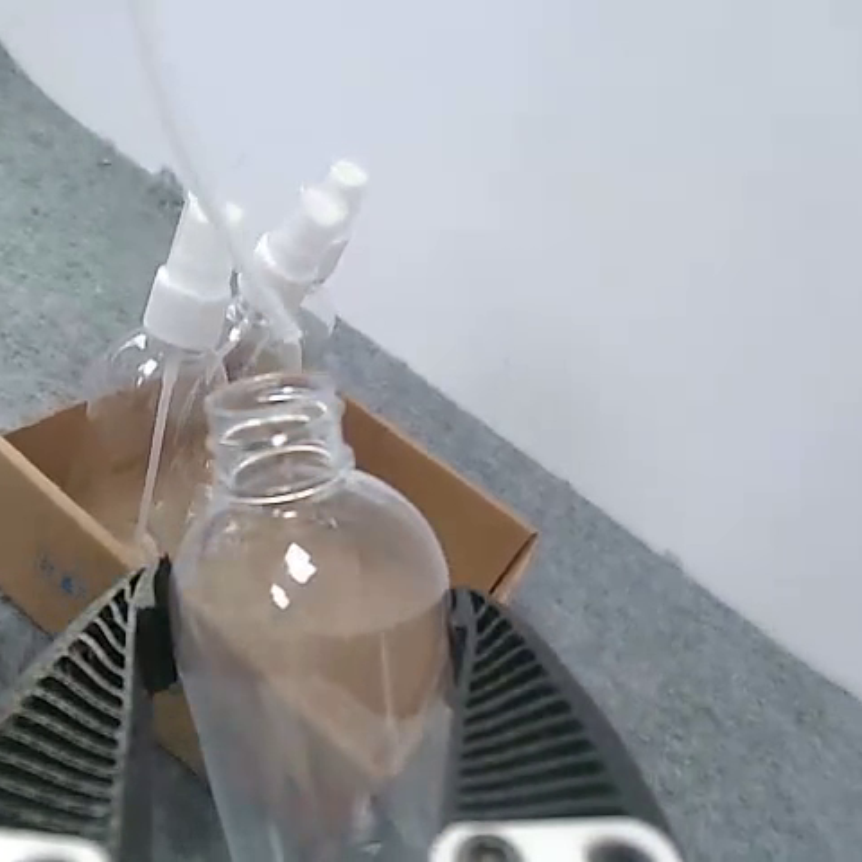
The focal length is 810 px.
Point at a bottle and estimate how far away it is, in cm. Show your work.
Location: (309, 573)
Edge pixels: (175, 617), (444, 617)
Apparent span = 444 − 175 = 269 px
Real span ≈ 4.0 cm
Depth = focal length × real span / apparent span = 810 × 4.0 / 269 = 12.0 cm
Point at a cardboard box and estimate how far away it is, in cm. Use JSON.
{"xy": [38, 546], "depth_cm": 25.3}
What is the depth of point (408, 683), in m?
0.12
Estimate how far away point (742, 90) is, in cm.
38.1
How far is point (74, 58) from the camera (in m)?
0.60
